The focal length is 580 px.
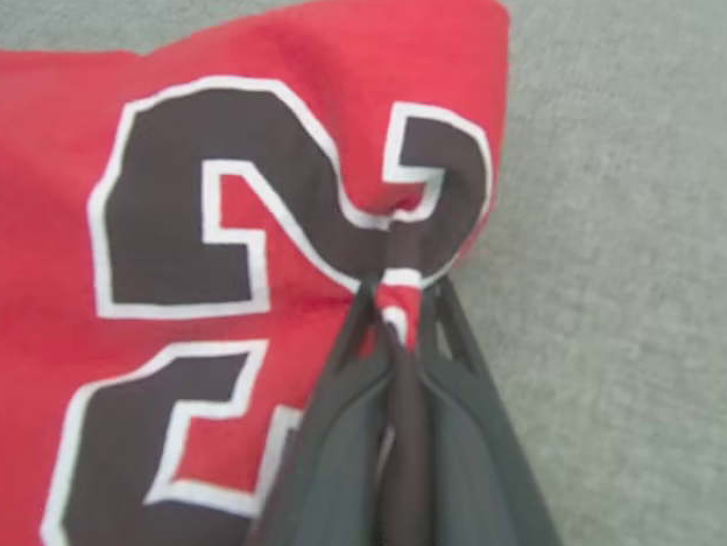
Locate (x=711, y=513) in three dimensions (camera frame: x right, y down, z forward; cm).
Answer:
(6.0, 4.2, 9.4)

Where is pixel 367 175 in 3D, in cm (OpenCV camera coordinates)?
(0.1, -1.8, 10.6)

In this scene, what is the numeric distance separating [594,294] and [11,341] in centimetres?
11.9

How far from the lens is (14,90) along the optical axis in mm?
150

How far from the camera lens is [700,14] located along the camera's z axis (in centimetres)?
16.8

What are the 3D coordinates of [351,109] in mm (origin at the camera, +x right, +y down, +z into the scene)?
(-2, -32, 108)

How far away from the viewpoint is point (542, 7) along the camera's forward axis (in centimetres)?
17.3

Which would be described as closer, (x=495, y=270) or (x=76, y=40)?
(x=495, y=270)

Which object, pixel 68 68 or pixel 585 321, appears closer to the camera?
pixel 585 321

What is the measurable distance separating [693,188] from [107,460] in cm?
13.7

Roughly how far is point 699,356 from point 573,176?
0.050 meters

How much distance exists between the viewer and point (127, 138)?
0.125m

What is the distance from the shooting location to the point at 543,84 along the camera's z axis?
0.152 m

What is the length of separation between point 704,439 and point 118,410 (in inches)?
4.25

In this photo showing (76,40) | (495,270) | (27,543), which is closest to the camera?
(27,543)

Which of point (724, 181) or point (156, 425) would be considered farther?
point (724, 181)

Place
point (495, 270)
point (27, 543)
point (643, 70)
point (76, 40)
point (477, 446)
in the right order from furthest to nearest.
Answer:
1. point (76, 40)
2. point (643, 70)
3. point (495, 270)
4. point (27, 543)
5. point (477, 446)

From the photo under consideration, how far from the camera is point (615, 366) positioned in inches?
4.28

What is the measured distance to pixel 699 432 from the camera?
10.1 cm

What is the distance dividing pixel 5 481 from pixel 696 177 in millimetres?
158

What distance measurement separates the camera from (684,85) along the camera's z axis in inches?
5.87

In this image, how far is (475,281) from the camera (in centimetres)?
12.1

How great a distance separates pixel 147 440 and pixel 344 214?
0.171 ft
